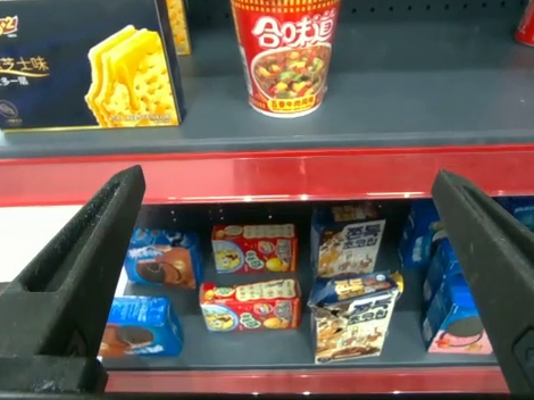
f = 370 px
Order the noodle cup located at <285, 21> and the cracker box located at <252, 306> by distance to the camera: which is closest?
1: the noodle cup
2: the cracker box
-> 1
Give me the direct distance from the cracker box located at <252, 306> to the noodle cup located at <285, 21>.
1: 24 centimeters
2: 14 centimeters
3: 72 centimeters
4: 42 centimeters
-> 4
